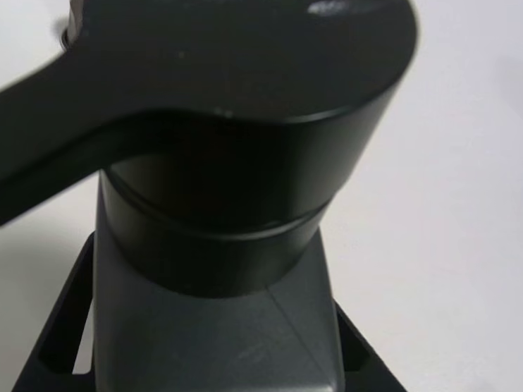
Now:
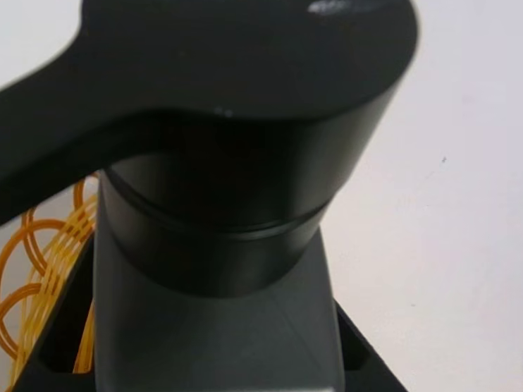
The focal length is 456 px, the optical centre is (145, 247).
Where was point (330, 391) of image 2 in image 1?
on the gripper
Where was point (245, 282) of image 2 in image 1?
on the gripper
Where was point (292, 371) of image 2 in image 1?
on the gripper
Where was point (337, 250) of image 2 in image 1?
out of view
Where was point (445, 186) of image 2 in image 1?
out of view
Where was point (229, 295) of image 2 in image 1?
on the gripper
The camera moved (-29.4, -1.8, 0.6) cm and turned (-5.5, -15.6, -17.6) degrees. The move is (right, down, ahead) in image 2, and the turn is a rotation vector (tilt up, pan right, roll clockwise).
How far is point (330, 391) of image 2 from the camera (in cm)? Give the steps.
Same point in image 1: it moves with the camera, so can't triangulate
Depth ≈ 6.9 cm
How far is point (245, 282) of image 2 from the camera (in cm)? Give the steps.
Same point in image 1: it moves with the camera, so can't triangulate
Depth ≈ 7.1 cm
